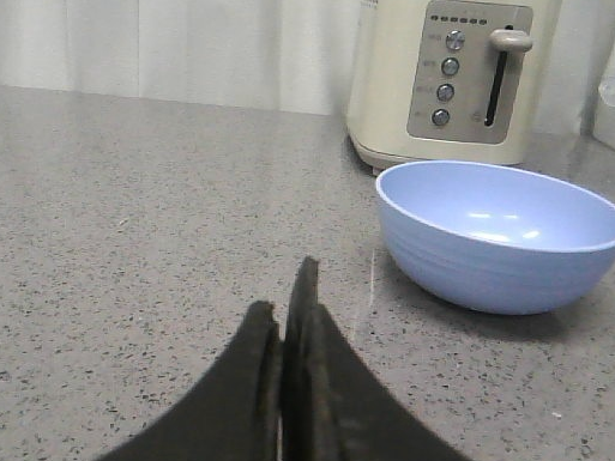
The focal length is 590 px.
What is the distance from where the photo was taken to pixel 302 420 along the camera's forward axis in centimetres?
8.5

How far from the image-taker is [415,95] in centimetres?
48.3

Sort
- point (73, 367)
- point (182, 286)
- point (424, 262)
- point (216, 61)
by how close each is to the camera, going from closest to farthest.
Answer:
1. point (73, 367)
2. point (424, 262)
3. point (182, 286)
4. point (216, 61)

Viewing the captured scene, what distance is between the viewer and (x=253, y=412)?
0.242ft

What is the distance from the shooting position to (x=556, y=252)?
27.1 centimetres

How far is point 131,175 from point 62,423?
0.29 metres

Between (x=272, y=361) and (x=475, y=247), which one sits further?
(x=475, y=247)

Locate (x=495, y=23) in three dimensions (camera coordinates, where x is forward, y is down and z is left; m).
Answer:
(0.458, -0.160, -0.145)

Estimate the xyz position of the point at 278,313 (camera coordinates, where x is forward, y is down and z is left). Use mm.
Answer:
(306, 43, 15)

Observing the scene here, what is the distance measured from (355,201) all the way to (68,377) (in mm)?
275

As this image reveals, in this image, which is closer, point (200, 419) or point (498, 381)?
point (200, 419)

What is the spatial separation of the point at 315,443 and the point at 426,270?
0.779ft

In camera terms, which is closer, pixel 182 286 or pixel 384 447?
pixel 384 447

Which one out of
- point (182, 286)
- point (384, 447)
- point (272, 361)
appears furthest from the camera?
point (182, 286)

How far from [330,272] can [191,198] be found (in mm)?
146

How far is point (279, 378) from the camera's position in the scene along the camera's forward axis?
106 mm

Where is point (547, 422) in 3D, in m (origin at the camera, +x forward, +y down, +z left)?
(0.250, 0.079, -0.098)

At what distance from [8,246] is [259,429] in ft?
1.06

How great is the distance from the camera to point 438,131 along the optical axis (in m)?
0.49

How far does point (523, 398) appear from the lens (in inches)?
10.33

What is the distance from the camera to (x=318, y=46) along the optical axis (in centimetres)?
72.6

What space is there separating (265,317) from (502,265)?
195 mm

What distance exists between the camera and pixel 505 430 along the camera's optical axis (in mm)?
242
